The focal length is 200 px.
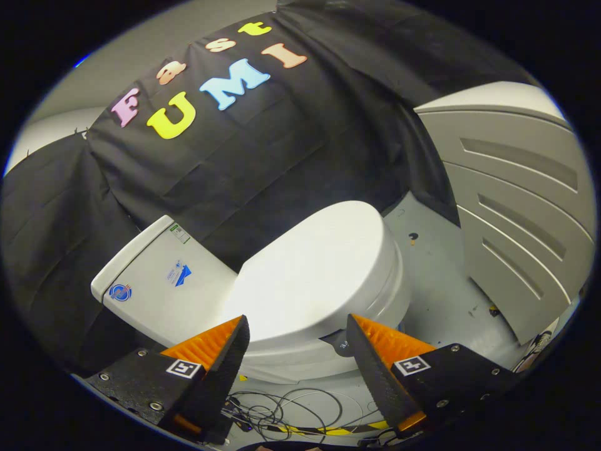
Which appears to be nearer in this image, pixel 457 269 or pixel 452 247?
pixel 457 269

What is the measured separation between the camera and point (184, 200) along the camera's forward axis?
1.019 metres

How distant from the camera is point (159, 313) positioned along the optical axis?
287 millimetres

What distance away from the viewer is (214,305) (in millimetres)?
405

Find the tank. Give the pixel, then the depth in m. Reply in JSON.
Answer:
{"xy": [157, 282], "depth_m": 0.328}

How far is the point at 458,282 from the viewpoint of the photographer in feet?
1.480

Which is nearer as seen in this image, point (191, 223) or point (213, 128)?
point (213, 128)

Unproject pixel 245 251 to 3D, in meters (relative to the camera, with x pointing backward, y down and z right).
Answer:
(-1.118, 0.166, -0.312)

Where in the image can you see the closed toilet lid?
[313, 275]

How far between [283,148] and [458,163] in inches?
33.59

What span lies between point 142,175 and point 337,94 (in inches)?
48.56

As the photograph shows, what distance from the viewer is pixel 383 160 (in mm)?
1016

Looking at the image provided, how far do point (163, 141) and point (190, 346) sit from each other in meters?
1.290

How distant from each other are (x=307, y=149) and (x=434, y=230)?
72.9 cm

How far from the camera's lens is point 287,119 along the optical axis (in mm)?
923

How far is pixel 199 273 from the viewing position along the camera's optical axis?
0.439m

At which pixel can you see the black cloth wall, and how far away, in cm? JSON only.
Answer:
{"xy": [270, 162], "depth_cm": 98.1}

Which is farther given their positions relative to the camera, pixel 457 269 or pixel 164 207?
pixel 164 207

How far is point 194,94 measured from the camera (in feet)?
2.773

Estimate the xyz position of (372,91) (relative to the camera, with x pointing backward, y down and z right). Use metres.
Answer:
(-0.802, -0.814, 0.374)

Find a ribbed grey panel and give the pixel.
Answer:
[521, 207]
